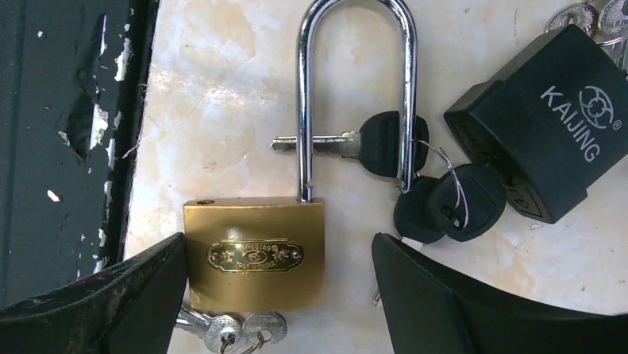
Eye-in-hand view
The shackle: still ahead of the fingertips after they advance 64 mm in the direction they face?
no
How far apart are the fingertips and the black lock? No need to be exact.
around 103 mm
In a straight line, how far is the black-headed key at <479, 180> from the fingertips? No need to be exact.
around 81 mm
